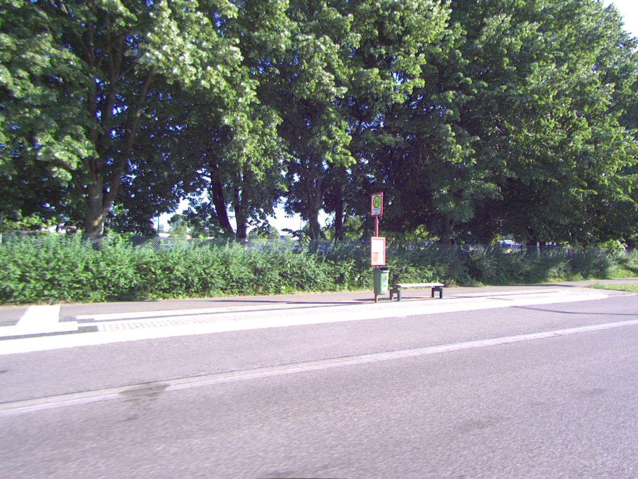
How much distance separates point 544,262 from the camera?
21.9 metres

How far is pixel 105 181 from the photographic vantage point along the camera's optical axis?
1312 cm

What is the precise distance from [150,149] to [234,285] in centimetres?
528

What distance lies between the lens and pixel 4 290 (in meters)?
9.23

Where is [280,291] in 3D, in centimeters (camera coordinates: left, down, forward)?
(128, 165, 1295)

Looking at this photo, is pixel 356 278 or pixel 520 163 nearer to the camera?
pixel 356 278

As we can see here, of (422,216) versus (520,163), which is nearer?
(520,163)

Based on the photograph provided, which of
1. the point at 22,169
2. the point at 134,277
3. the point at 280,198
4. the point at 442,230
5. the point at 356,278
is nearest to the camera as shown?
the point at 134,277

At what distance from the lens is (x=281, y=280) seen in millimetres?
13008

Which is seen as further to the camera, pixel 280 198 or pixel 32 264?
pixel 280 198

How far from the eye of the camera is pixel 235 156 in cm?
1156

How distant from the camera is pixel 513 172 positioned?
16.2 meters

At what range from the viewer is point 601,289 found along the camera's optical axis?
1613 centimetres

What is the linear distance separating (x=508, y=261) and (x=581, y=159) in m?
6.00

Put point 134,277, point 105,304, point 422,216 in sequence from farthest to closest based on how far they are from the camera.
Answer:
point 422,216
point 134,277
point 105,304

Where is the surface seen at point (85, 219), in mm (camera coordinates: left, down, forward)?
(7866, -641, 12957)

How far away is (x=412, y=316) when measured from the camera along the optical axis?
9.30 m

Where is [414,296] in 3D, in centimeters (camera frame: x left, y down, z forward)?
(-286, 165, 1186)

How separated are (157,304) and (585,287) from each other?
54.2 feet

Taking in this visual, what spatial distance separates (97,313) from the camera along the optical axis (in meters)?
7.81

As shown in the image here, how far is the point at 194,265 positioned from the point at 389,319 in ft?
19.2

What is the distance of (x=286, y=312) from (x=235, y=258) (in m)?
4.52

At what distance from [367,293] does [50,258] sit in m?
8.80
